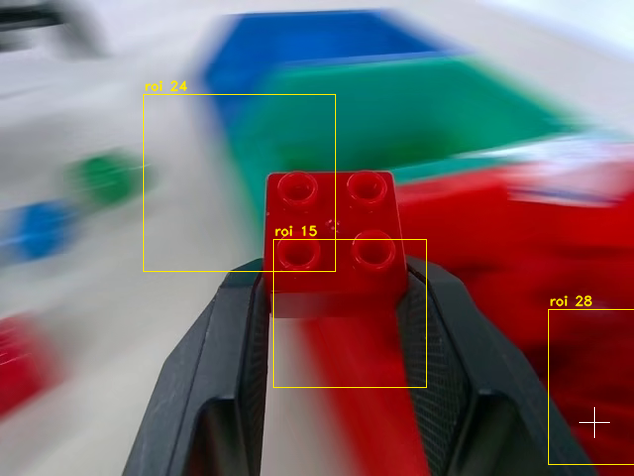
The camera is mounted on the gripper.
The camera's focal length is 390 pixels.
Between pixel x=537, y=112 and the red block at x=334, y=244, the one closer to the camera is the red block at x=334, y=244.
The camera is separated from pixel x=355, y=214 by 9.3 cm.
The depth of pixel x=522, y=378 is 5.8 cm.
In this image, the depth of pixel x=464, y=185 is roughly 15.4 cm.
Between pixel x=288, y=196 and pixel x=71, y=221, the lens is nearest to pixel x=288, y=196.
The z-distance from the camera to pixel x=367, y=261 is 8.6 cm.
